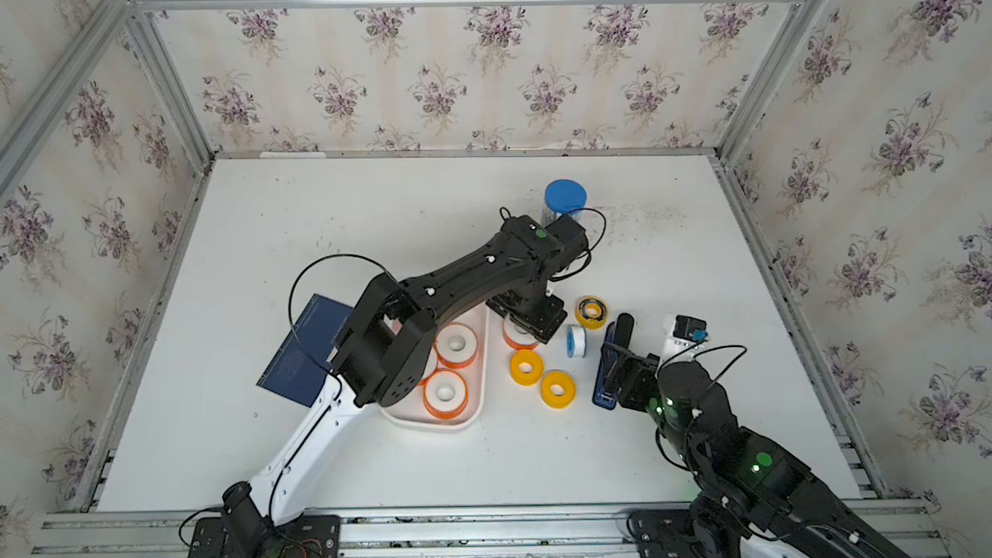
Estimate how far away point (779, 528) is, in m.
0.559
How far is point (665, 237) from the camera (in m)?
1.104
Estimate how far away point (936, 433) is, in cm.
77.6
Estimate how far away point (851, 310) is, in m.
0.935
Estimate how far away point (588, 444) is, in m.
0.840
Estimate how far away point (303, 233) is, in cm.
109.8
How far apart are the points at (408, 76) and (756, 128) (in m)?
0.754
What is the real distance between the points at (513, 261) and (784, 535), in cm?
39.3
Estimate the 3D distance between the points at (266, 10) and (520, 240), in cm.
66.3
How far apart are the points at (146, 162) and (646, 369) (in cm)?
95.3
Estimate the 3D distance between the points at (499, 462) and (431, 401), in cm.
13.5
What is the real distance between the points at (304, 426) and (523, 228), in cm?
35.9
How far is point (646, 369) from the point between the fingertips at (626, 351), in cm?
11.1
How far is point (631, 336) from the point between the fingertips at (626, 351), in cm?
12.2
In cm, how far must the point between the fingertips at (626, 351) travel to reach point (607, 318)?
13.5
